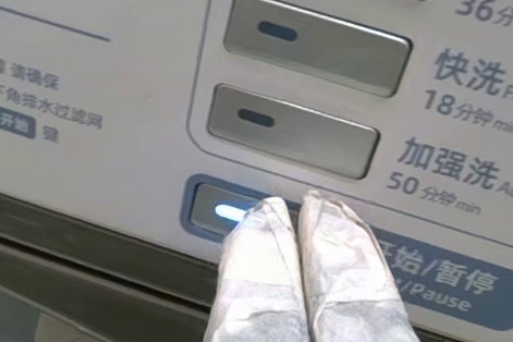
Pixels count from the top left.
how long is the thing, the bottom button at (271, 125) About 2.8 cm.
